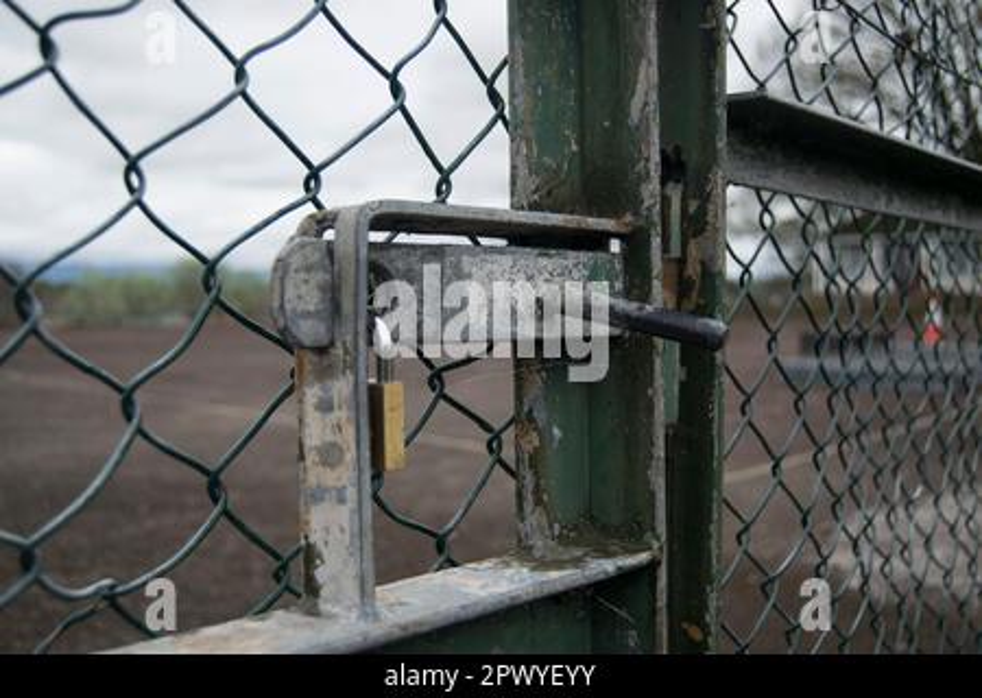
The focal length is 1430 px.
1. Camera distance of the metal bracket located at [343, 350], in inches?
24.2
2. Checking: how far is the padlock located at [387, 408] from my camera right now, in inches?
25.0
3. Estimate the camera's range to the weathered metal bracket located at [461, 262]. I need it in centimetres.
66.7
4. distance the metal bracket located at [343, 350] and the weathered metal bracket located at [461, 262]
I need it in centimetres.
8.4
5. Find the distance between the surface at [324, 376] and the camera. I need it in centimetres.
61.7
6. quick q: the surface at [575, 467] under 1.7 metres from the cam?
yes
